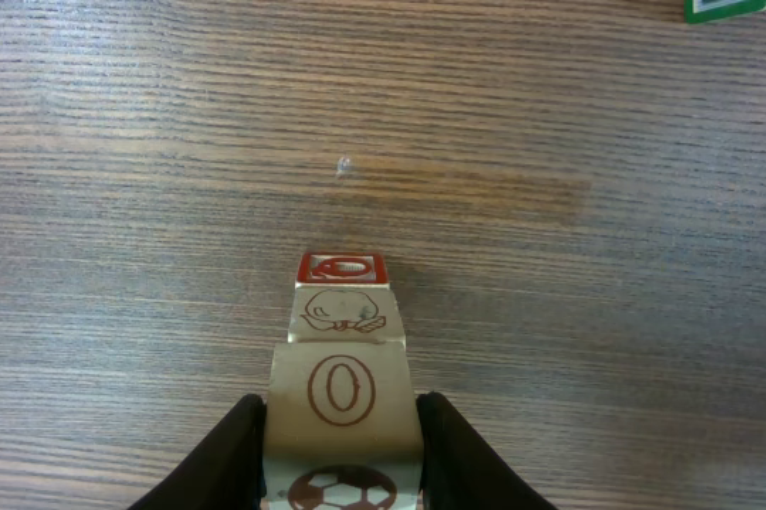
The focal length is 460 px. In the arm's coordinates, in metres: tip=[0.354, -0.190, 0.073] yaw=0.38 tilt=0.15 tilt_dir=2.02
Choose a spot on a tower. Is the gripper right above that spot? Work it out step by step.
Tower: pixel (342, 315)
Going straight down, the gripper lands at: (341, 418)
Gap right in the image ≈ 0.000 m
Gap up in the image ≈ 0.011 m
Image right, in the arm's axes = (cos(yaw), sin(yaw)) = (cos(0.38), sin(0.38)) = (0.929, 0.371)
Image up, in the arm's axes = (-sin(yaw), cos(yaw)) = (-0.371, 0.929)
Move = gap right · image right + gap up · image up = 0.000 · (0.929, 0.371) + 0.011 · (-0.371, 0.929) = (-0.004, 0.010) m
Goal = tip + move = (0.354, -0.190) + (-0.004, 0.010) = (0.350, -0.180) m
Distance to move = √((-0.004)² + 0.010²) = 0.011 m
Lined up (within 0.02 m)? 0.011 < 0.02, so yes
